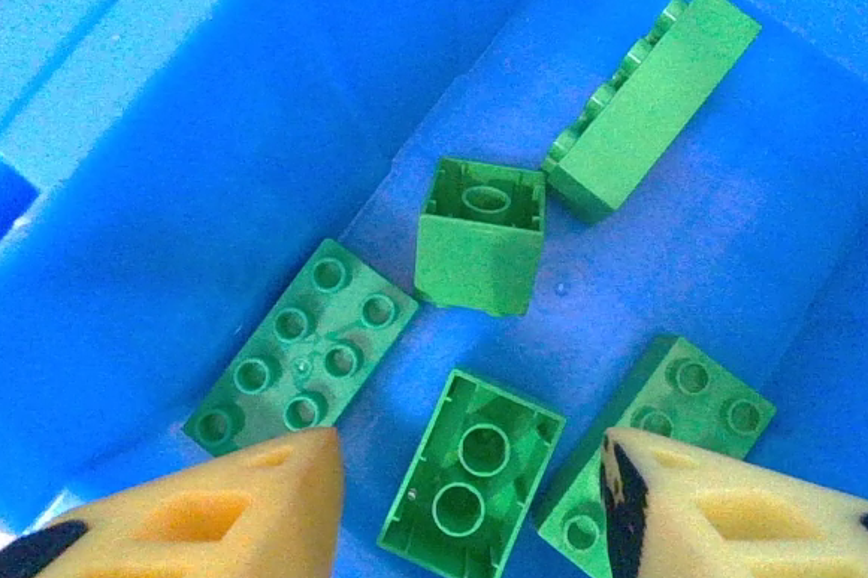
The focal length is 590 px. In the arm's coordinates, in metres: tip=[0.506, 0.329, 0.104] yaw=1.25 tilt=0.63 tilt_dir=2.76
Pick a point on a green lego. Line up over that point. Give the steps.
Green lego: pixel (596, 162)
Spot straight below the gripper: (461, 411)
Error right in the picture ≈ 0.033 m
Error up in the picture ≈ 0.062 m
Picture right, in the arm's axes = (cos(yaw), sin(yaw)) = (cos(1.25), sin(1.25)) = (0.315, 0.949)
Picture up, in the arm's axes = (-sin(yaw), cos(yaw)) = (-0.949, 0.315)
Move = error right · picture right + error up · picture up = 0.033 · (0.315, 0.949) + 0.062 · (-0.949, 0.315) = (-0.048, 0.051) m
Target = tip + move = (0.506, 0.329) + (-0.048, 0.051) = (0.458, 0.380) m
Distance to move = √((-0.048)² + 0.051²) = 0.070 m
Lined up already (within 0.02 m)? 0.070 ≥ 0.02, so no
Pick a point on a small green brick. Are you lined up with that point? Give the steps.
Small green brick: pixel (480, 239)
Spot straight below the gripper: (461, 411)
Error right in the picture ≈ 0.004 m
Error up in the picture ≈ 0.044 m
Picture right, in the arm's axes = (cos(yaw), sin(yaw)) = (cos(1.25), sin(1.25)) = (0.315, 0.949)
Picture up, in the arm's axes = (-sin(yaw), cos(yaw)) = (-0.949, 0.315)
Move = error right · picture right + error up · picture up = 0.004 · (0.315, 0.949) + 0.044 · (-0.949, 0.315) = (-0.040, 0.018) m
Target = tip + move = (0.506, 0.329) + (-0.040, 0.018) = (0.466, 0.347) m
Distance to move = √((-0.040)² + 0.018²) = 0.044 m
Lined up (within 0.02 m)? 0.044 ≥ 0.02, so no
